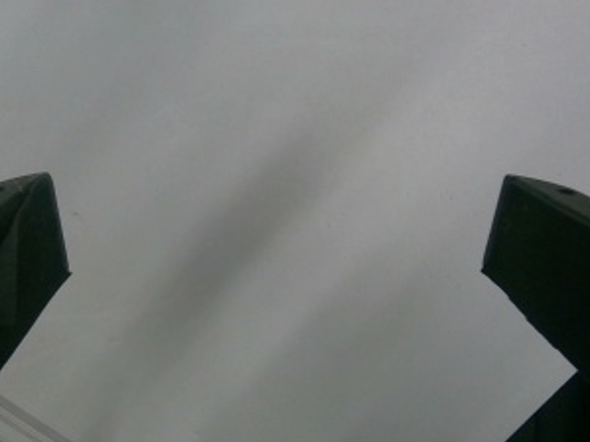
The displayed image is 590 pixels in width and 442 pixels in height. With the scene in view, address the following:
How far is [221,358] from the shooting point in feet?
0.608

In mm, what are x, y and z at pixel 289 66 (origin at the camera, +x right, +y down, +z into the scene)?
(-3, -60, 166)

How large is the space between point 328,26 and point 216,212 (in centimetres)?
8.5

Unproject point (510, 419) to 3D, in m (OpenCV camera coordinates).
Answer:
(0.099, 0.092, 0.208)

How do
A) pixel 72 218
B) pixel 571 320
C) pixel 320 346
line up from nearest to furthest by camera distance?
1. pixel 571 320
2. pixel 72 218
3. pixel 320 346

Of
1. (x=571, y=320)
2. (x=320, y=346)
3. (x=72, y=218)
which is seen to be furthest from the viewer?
(x=320, y=346)

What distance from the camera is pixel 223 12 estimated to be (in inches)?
6.27

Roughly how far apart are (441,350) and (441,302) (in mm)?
22

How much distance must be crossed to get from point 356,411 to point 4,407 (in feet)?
0.512

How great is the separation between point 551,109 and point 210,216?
0.146m

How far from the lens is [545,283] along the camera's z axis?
82mm

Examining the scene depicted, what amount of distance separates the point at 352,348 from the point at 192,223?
89 mm

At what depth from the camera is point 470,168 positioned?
183 millimetres

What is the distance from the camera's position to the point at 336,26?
0.543 ft

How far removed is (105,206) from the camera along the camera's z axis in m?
0.167

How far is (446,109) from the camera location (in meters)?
0.177

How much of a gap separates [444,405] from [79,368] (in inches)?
6.47

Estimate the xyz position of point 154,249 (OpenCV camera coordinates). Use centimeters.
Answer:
(-5.8, 1.2, 17.3)

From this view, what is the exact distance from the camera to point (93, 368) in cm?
17.9

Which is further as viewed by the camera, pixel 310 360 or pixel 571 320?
pixel 310 360

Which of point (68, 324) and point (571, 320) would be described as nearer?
point (571, 320)

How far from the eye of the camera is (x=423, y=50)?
17.2 centimetres

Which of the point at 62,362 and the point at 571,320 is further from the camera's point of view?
the point at 62,362
